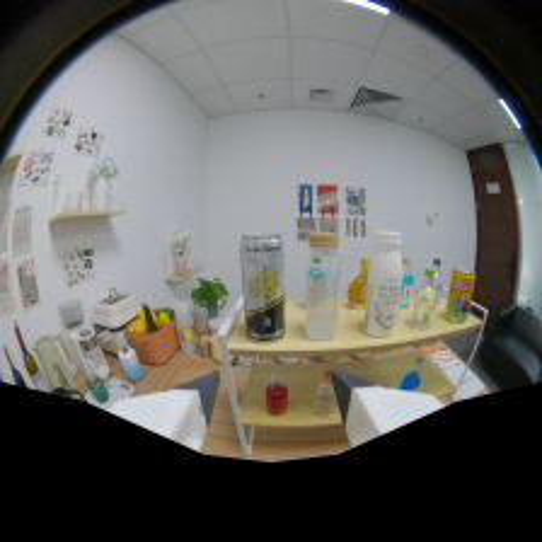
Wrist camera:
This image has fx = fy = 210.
With axes x right, y down, z forward, give the vector in cm that goes from the camera to the potted plant. Answer: [-44.2, 15.4, 146.6]
Camera-frame coordinates of the dark canister (x right, y down, z forward), in cm? Answer: [-1.1, 2.0, 25.8]
